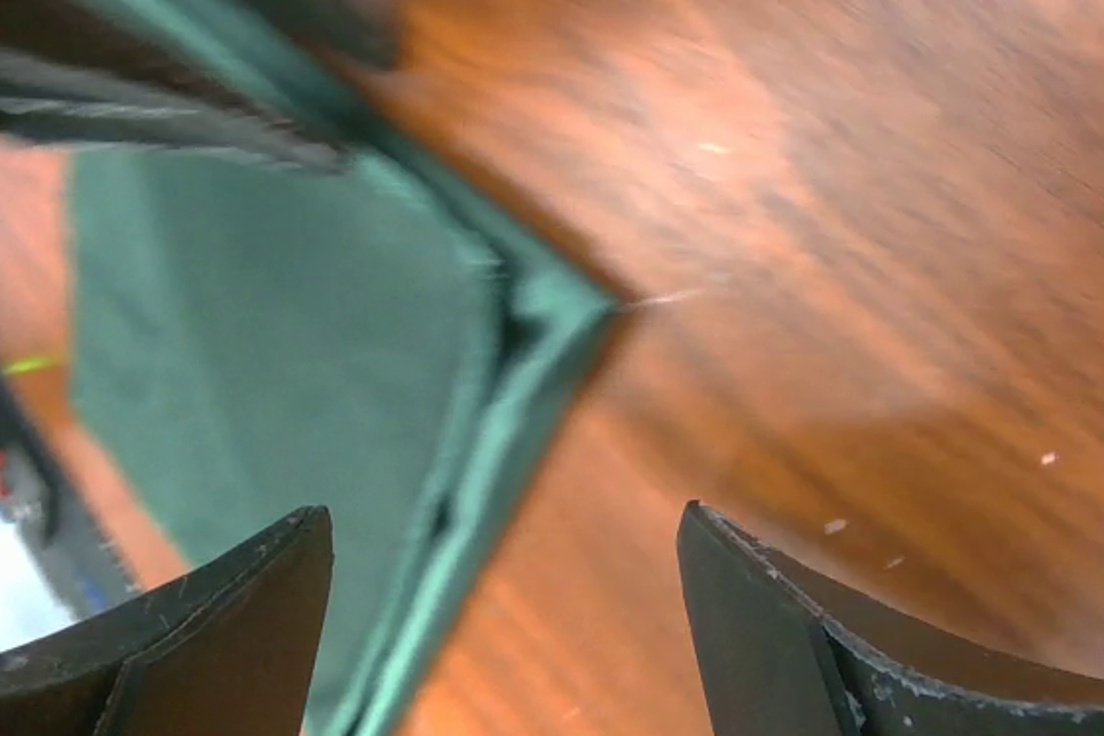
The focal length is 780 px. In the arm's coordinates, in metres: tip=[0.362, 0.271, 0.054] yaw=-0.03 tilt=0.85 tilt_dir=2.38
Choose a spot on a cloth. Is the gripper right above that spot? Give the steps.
Cloth: at (351, 339)
Spot straight below the gripper: (615, 462)
Error right in the image ≈ -0.090 m
Error up in the image ≈ 0.014 m
Image right, in the arm's axes = (cos(yaw), sin(yaw)) = (cos(-0.03), sin(-0.03)) = (1.000, -0.030)
Image up, in the arm's axes = (-sin(yaw), cos(yaw)) = (0.030, 1.000)
Move = error right × image right + error up × image up = -0.090 × (1.000, -0.030) + 0.014 × (0.030, 1.000) = (-0.090, 0.017) m
New position = tip + move = (0.362, 0.271) + (-0.090, 0.017) = (0.272, 0.288) m
Distance to move = √((-0.090)² + 0.017²) = 0.092 m
Lined up (within 0.02 m)? 0.092 ≥ 0.02, so no
